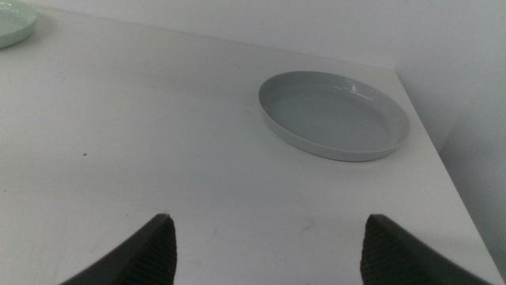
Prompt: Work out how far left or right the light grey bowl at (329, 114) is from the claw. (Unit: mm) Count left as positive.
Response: -90

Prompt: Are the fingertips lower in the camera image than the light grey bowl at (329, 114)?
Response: yes

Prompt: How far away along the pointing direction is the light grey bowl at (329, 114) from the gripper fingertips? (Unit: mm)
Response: 338

